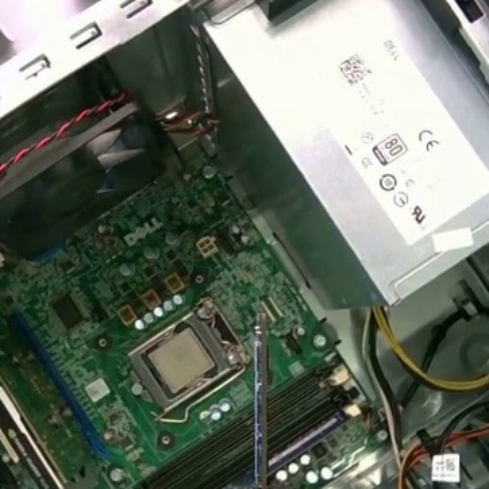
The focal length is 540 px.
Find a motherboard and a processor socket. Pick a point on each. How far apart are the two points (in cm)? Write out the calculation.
Motherboard: pixel (84, 373), depth ≈ 34.7 cm
Processor socket: pixel (197, 354), depth ≈ 34.2 cm
Gap across the image ≈ 7.5 cm
Depth gap = 34.7 − 34.2 = 0.5 cm
Distance = √(gap across the image² + depth gap²) = √(7.5² + 0.5²) = 7.5 cm
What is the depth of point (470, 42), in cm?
20.1
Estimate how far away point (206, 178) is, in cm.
35.2
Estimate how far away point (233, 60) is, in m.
0.21
